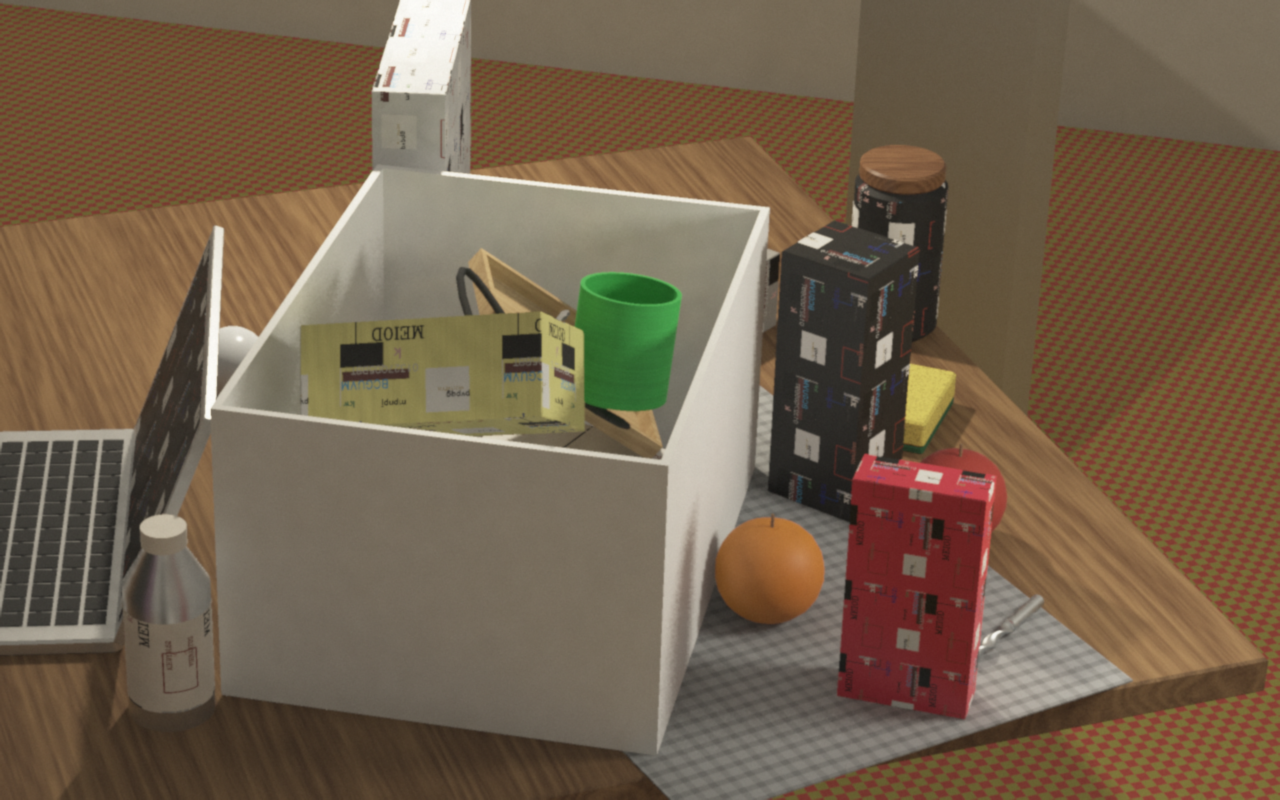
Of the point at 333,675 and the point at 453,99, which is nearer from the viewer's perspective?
the point at 333,675

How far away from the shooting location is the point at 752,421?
7.611 feet

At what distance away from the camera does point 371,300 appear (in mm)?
2322

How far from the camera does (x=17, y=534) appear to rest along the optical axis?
87.56 inches

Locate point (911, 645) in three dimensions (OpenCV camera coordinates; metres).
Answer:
(0.182, 0.165, 2.056)

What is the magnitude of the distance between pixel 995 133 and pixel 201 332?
177.6 cm

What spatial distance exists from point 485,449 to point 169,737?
0.300 meters

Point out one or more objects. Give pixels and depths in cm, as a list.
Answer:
- box (915, 585): 203.4 cm

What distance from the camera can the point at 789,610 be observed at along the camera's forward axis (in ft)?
7.027

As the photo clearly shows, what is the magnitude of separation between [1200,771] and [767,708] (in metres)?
1.455

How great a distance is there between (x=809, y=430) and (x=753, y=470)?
3.56 inches

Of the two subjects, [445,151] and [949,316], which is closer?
[445,151]

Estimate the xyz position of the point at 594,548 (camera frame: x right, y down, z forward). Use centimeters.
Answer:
(-2.9, 9.5, 195.9)

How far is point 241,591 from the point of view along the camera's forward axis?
202.8 cm

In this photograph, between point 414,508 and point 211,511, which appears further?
point 211,511

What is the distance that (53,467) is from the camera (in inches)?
91.01

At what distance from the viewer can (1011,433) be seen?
2433 mm

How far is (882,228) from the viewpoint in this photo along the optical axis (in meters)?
2.511
